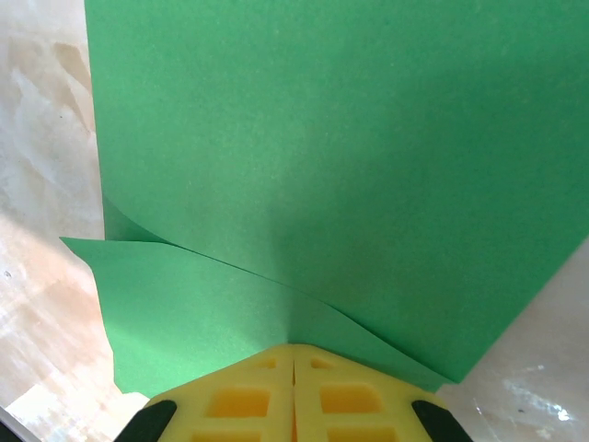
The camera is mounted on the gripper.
- Estimate the camera's range to point column 48, row 283.
- 142 mm
- Which sits closer to the camera, point column 67, row 234 or point column 40, row 284, in this frame?
- point column 67, row 234
- How far off is point column 173, row 104 from point column 327, row 161?
- 36 mm
- Check whether the distance from the camera to point column 230, row 17 is below 30 mm. Yes or no?
- no
